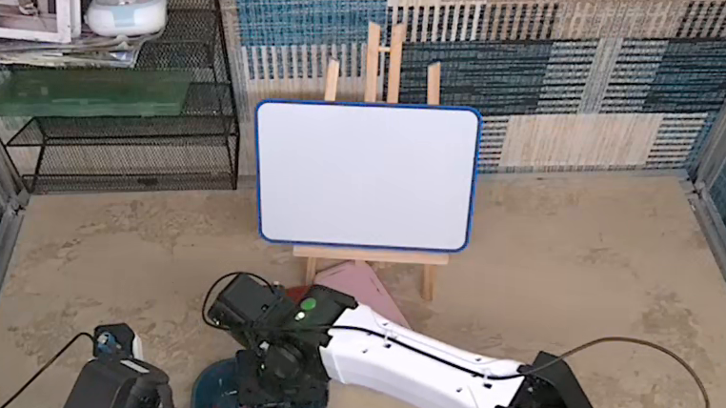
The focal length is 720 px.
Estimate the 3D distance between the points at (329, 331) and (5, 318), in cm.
63.4
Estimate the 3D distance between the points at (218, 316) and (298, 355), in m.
0.12
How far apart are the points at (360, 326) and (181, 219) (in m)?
0.61
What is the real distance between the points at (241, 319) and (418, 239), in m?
0.35
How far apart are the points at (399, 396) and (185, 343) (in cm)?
47.5
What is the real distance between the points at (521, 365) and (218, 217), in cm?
69.9
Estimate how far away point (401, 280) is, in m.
1.10
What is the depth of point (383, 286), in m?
1.06
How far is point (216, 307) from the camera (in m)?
0.75
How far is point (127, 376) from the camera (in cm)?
52.6
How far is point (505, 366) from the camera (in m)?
0.59
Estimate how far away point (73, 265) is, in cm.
113.6
